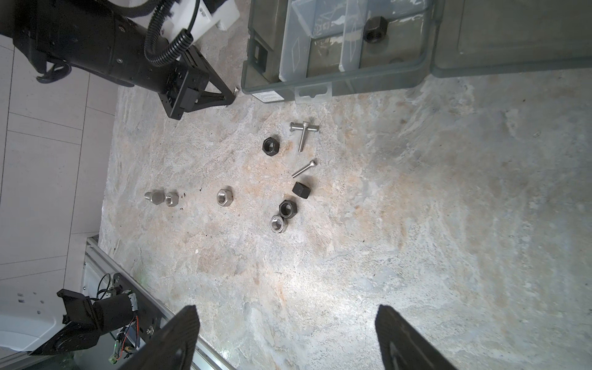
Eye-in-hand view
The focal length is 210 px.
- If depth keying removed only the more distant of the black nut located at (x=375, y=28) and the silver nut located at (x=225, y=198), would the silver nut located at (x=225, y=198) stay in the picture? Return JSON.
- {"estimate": "no"}
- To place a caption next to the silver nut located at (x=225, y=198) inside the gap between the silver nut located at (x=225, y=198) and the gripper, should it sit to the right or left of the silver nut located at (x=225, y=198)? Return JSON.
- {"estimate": "right"}
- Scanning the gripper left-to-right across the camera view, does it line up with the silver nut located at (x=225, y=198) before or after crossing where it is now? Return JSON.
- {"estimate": "before"}
